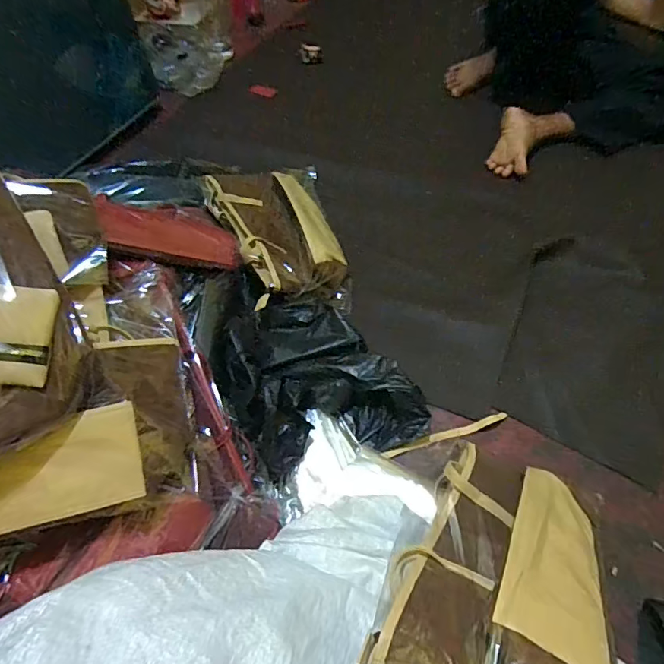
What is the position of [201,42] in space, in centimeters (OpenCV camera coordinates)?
(-43.3, -96.0, 160.1)

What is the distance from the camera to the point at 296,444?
0.73 m

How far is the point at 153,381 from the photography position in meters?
0.59

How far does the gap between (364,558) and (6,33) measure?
108.5 cm

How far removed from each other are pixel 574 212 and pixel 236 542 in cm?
89.7

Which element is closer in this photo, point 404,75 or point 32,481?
point 32,481

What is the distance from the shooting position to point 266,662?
1.429 feet

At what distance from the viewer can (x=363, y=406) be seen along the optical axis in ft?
2.62

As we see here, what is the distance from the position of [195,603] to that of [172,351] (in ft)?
0.98

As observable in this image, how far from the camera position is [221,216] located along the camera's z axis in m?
1.01

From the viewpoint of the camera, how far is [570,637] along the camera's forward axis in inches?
16.49

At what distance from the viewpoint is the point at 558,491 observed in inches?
24.26

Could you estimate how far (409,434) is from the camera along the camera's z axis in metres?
0.74

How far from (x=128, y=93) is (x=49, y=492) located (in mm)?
1064

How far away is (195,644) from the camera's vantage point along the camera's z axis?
1.387 feet

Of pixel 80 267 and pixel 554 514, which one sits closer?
pixel 554 514

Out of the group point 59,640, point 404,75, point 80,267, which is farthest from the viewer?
point 404,75

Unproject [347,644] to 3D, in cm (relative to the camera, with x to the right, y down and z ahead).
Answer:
(1.6, 32.0, 49.4)

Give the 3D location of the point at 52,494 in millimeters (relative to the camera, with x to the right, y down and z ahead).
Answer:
(-312, 182, 538)

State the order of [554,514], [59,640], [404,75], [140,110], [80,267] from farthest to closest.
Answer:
1. [404,75]
2. [140,110]
3. [80,267]
4. [554,514]
5. [59,640]

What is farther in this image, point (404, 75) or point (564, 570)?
point (404, 75)

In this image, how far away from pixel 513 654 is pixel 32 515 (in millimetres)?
506

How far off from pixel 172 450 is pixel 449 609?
0.34 metres
